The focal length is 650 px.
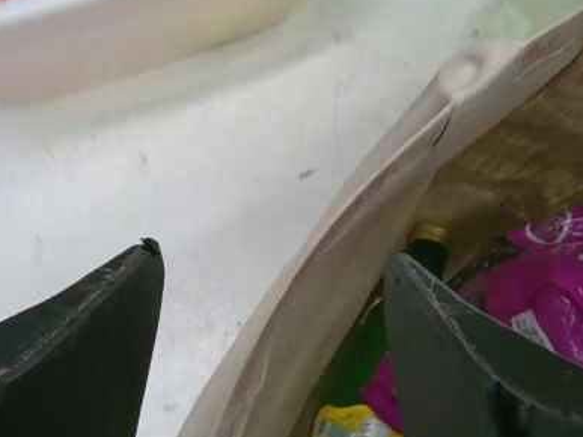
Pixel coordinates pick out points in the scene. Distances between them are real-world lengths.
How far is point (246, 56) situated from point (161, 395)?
272mm

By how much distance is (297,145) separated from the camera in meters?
0.51

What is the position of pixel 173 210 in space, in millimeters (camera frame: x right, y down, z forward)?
(-88, -7, 487)

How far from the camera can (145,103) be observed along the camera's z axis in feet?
1.69

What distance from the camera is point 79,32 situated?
42.1 cm

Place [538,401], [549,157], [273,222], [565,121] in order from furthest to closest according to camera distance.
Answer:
[273,222], [549,157], [565,121], [538,401]

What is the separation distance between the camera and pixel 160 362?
45.2 cm

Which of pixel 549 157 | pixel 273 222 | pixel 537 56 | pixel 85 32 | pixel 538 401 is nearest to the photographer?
pixel 538 401

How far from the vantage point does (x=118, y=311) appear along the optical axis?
0.12m

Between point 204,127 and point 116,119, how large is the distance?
0.07 m

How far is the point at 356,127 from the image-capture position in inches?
20.27

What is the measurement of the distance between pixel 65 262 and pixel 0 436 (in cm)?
42.0

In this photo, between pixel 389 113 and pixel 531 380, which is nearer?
pixel 531 380

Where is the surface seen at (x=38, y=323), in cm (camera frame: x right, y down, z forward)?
(-3.8, 1.6, 9.9)

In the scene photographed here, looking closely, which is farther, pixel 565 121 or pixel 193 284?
pixel 193 284

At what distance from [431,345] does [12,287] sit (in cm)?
42.8

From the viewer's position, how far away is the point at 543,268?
36.2cm

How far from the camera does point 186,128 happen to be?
20.04 inches

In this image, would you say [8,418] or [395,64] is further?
[395,64]

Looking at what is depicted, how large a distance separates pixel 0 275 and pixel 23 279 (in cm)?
1.7

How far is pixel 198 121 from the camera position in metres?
0.51

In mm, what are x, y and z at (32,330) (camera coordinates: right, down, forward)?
(-38, 16, 96)

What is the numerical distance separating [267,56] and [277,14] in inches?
1.38
